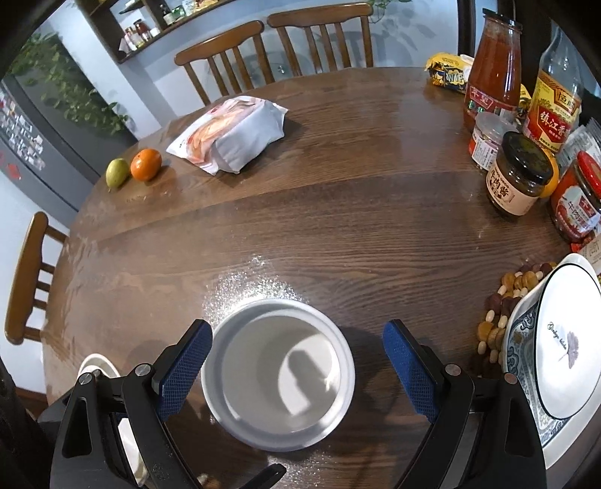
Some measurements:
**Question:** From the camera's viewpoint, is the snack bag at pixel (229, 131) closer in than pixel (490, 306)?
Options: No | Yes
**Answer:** No

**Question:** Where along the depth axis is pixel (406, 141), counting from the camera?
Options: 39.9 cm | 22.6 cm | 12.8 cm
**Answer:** 22.6 cm

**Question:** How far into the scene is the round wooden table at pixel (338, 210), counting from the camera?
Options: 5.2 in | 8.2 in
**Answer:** 8.2 in

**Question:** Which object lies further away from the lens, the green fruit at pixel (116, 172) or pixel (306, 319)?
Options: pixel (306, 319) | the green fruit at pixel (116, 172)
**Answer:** the green fruit at pixel (116, 172)

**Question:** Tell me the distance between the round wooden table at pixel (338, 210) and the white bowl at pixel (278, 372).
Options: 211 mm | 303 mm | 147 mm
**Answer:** 147 mm

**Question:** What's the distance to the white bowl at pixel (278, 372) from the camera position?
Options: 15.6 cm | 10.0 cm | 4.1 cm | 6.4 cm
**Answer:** 15.6 cm

